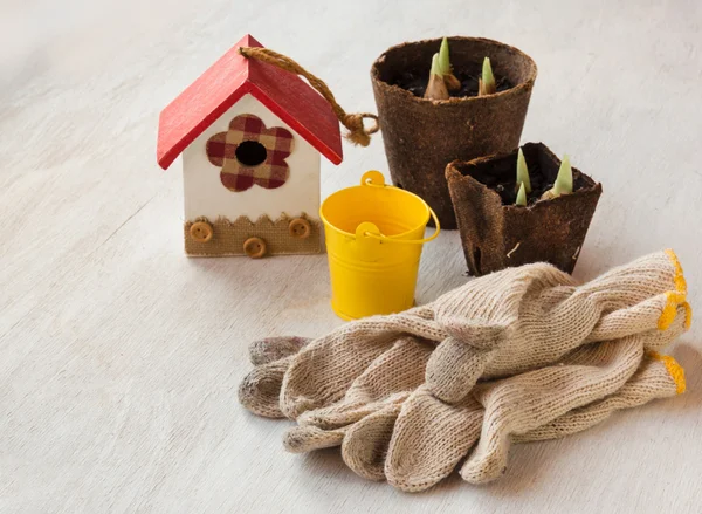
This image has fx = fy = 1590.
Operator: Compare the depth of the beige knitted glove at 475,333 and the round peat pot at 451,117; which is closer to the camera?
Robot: the beige knitted glove
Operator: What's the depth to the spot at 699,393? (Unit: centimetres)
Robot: 77.1 cm
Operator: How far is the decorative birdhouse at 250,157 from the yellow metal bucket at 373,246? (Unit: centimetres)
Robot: 11.6 cm
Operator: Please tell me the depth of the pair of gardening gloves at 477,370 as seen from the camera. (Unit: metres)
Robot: 0.725 m
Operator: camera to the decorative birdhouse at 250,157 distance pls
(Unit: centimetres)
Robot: 87.1 cm
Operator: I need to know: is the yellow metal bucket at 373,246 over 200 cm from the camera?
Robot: no
